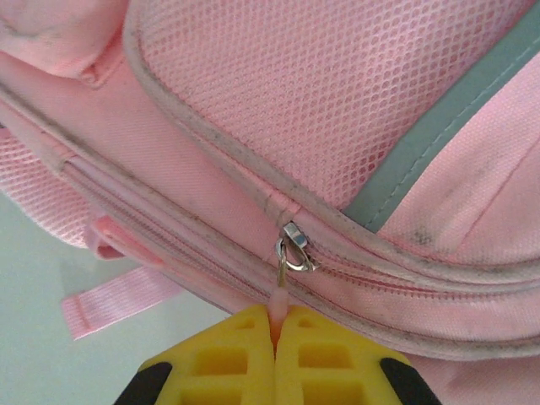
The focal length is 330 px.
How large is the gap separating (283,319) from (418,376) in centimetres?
3.3

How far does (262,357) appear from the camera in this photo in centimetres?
6.5

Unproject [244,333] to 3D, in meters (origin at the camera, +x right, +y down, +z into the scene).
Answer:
(-0.006, 0.030, 0.075)

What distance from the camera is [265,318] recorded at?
0.273 feet

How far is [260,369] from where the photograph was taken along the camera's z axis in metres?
0.061

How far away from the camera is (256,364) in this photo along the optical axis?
0.207 ft

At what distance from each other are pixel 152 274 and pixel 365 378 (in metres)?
0.164

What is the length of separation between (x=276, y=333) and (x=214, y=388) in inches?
0.83

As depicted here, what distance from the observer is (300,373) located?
60 mm

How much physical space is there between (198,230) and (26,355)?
171 mm

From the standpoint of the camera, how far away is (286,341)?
0.233 ft

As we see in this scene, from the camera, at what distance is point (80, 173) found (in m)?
0.132

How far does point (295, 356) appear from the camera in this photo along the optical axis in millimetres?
66

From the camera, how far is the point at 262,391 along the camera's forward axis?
5.5 centimetres

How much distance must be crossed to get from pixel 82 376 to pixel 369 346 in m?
0.202

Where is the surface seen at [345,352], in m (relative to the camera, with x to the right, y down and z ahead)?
(0.016, 0.032, 0.069)

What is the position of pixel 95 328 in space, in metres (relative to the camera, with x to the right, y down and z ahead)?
(-0.106, 0.077, 0.200)
